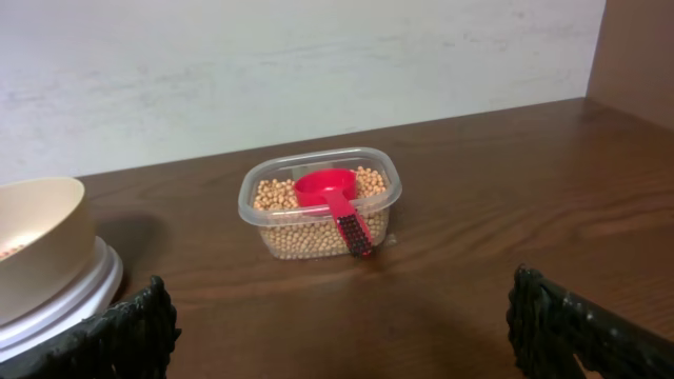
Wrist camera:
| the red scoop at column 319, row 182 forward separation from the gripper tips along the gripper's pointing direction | 26.7 cm |
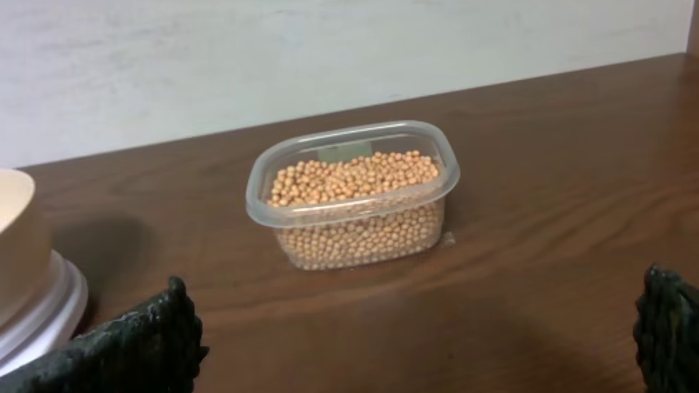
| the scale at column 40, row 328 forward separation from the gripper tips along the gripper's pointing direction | 14.9 cm |
